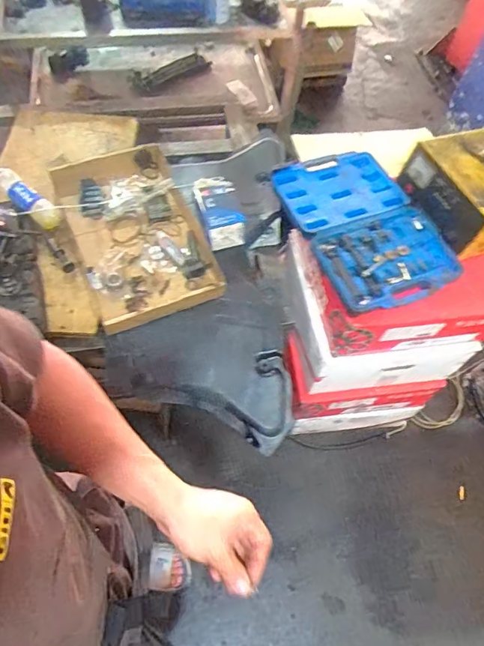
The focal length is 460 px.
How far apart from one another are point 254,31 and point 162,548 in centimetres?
169.1

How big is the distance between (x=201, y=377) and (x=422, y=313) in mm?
536

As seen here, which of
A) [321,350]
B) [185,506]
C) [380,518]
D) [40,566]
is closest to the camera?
[40,566]

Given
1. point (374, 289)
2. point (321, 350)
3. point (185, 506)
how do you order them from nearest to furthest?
point (185, 506) → point (374, 289) → point (321, 350)

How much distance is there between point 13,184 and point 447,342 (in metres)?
1.244

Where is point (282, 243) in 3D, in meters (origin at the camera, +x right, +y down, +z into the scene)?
(0.112, -0.224, 1.289)

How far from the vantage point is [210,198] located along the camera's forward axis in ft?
4.059

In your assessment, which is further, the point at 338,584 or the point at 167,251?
the point at 338,584

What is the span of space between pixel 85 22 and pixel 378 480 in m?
1.909

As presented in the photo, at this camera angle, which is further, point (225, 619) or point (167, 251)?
point (225, 619)

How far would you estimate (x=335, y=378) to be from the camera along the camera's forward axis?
1.258 m

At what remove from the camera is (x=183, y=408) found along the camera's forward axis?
157.4 cm

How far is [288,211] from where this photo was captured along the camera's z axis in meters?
1.136

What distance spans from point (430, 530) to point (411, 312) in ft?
3.039

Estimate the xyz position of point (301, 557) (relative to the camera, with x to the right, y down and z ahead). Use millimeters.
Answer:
(192, 759, 1486)

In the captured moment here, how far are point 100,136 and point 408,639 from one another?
184.6 centimetres

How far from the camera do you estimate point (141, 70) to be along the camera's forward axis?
6.498ft

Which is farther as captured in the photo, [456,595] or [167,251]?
[456,595]

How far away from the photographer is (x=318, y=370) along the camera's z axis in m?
1.195

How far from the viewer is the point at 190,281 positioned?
1.196 meters

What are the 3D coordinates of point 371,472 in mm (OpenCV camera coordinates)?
(457, 525, 1615)

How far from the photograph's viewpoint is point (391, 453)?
164.1 centimetres

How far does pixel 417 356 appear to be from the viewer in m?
1.205
